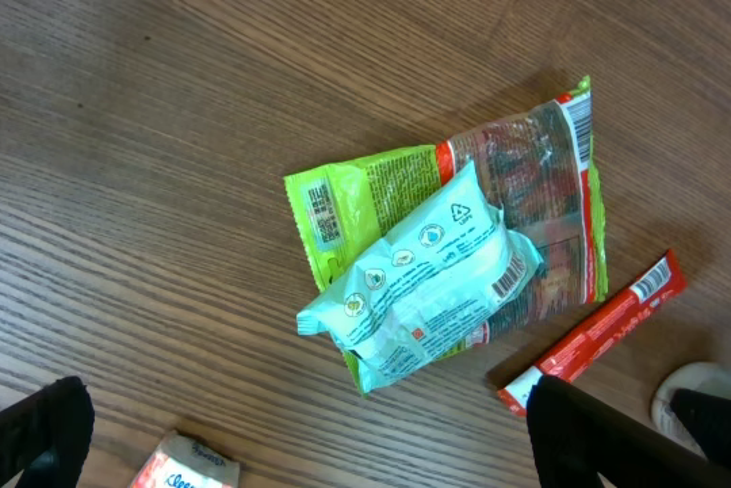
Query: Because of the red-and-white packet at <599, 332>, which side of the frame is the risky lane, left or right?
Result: right
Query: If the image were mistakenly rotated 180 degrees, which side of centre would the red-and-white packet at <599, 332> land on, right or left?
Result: left
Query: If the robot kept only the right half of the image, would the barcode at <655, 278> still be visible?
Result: yes
